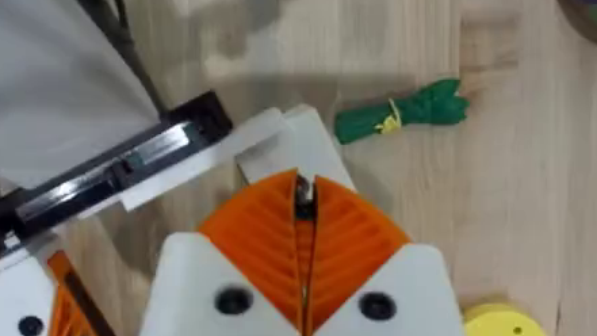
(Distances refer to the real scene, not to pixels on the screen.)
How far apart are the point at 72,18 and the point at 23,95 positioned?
0.089 ft

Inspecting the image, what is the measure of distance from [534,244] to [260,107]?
0.822 ft

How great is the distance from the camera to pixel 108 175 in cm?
19.1

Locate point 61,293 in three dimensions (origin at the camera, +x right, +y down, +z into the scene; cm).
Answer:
(-10.3, 5.4, 21.3)

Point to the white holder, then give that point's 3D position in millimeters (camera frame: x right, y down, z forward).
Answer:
(286, 142), at (-5, -11, 210)

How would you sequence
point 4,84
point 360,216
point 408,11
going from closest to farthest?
point 4,84, point 360,216, point 408,11

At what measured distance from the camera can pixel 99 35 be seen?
0.499ft

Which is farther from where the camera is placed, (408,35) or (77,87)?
(408,35)

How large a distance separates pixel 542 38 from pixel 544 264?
0.18 m

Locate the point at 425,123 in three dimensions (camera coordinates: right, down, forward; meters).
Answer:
(0.099, -0.034, 0.389)

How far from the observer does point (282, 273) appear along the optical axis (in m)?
0.15

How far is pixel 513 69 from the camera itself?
0.39m

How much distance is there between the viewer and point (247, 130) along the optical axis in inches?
7.73

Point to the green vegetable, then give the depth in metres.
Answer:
(401, 113), 0.369 metres

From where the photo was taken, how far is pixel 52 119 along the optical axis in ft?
0.51

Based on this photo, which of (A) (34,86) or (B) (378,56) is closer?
(A) (34,86)

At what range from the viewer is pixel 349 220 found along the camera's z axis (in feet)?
0.57

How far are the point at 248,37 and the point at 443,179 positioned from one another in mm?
189

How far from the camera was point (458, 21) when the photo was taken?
380mm
